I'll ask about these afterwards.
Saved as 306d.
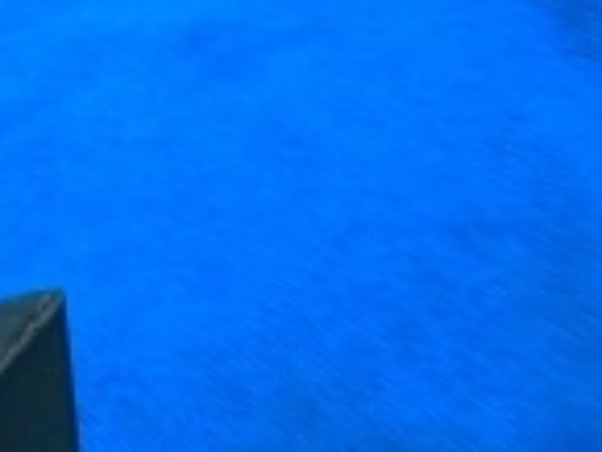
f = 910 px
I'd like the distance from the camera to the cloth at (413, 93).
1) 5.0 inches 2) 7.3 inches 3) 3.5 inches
2

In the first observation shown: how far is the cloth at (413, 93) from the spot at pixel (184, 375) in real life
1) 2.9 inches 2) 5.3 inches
1

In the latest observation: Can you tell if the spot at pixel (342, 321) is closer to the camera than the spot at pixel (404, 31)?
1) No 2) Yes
2

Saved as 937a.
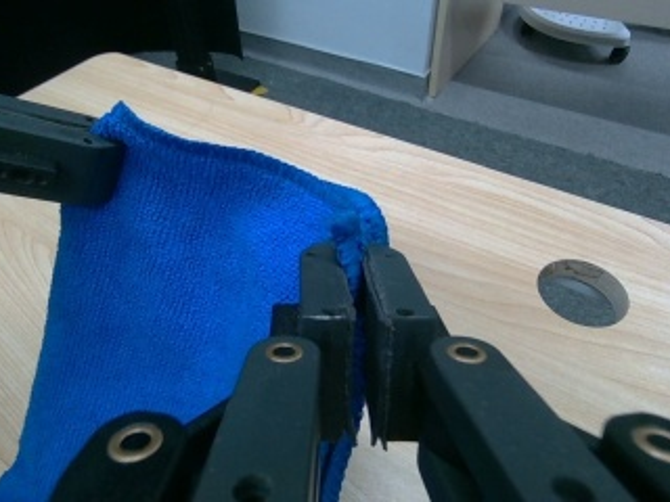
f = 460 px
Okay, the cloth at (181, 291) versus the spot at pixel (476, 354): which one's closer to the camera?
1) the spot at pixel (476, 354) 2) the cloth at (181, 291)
1

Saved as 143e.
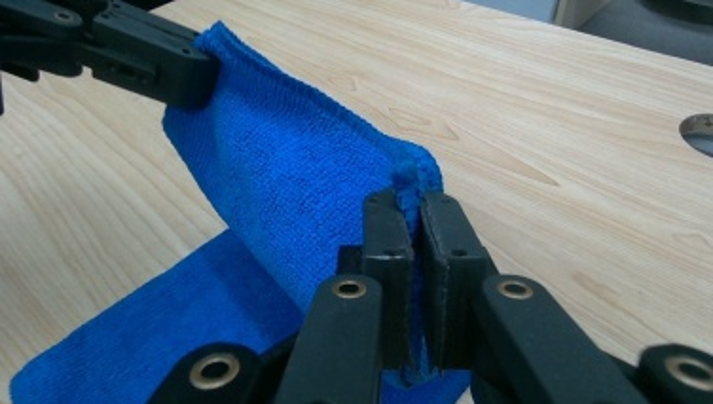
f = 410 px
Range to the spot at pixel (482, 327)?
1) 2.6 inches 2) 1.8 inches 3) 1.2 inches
1

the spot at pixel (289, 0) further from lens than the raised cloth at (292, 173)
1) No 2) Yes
2

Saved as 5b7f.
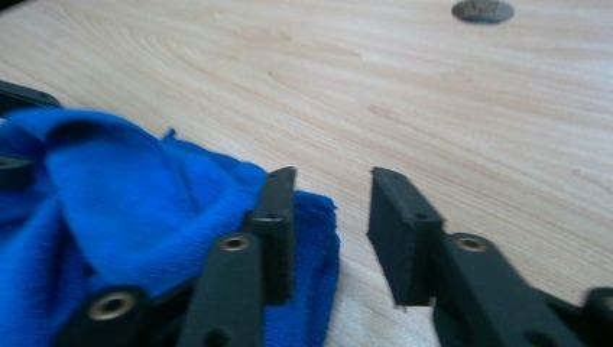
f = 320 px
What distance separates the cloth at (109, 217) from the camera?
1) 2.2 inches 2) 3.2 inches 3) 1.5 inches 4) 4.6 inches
4

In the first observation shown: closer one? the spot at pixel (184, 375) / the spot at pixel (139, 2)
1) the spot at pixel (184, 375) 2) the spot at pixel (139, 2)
1

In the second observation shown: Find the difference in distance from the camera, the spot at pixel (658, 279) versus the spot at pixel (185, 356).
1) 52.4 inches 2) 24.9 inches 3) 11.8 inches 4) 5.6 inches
4

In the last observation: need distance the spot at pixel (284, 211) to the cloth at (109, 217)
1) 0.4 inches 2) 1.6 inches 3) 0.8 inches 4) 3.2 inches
4

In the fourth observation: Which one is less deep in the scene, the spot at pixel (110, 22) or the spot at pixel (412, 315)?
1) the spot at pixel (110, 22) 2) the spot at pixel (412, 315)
2

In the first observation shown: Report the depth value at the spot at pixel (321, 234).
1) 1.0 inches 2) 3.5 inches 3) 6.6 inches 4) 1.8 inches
3

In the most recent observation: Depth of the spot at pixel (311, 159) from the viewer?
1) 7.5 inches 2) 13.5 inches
1

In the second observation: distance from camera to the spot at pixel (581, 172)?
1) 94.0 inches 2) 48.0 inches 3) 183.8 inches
2

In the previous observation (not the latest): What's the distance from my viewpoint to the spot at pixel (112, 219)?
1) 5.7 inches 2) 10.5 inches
2

